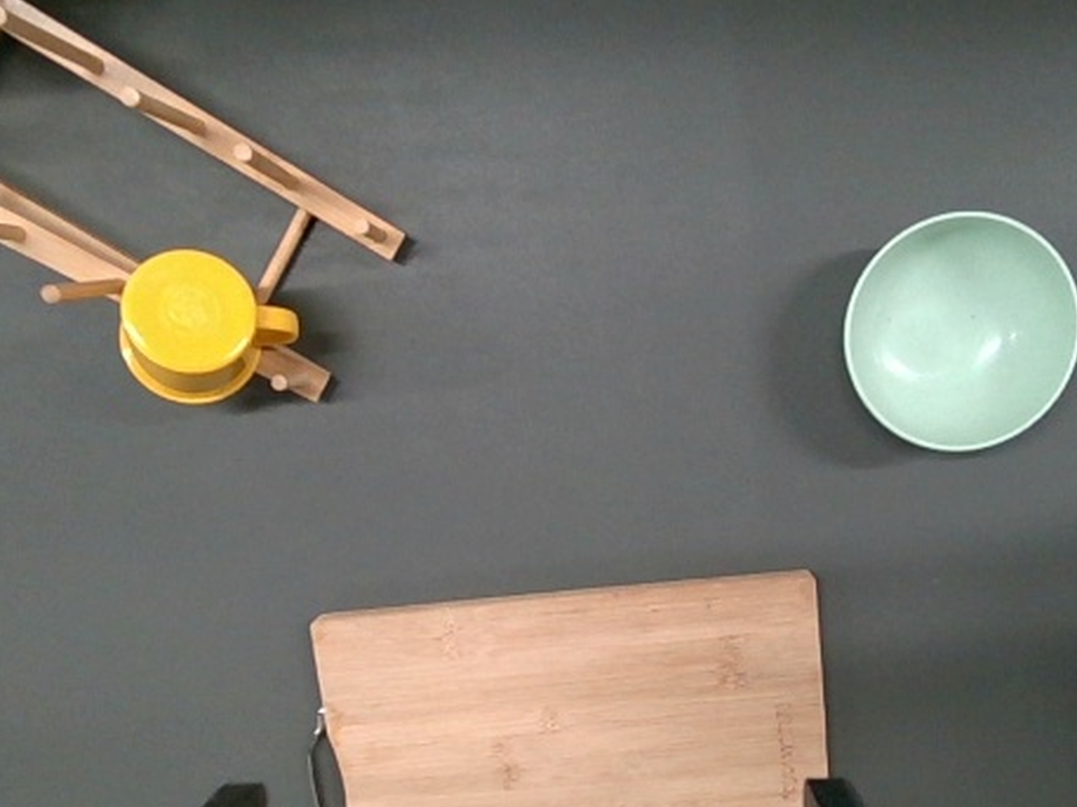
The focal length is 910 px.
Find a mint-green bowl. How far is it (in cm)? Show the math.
Pixel: (962, 318)
Opposite edges: (962, 212), (962, 450)
Apparent size = 450 - 212 = 238 px
True size: about 13.7 cm
Depth = focal length * true size / apparent size = 910 * 13.7 / 238 = 52.4 cm
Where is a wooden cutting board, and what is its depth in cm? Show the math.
Pixel: (572, 761)
Opposite edges: (345, 781), (825, 740)
Apparent size = sqrt((825 - 345)^2 + (781 - 740)^2) = 482 px
True size: about 32.4 cm
Depth = focal length * true size / apparent size = 910 * 32.4 / 482 = 61.2 cm
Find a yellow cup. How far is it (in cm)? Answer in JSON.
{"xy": [196, 330], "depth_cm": 47.8}
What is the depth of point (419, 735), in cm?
61.0
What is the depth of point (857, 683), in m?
0.610
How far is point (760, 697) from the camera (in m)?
0.597
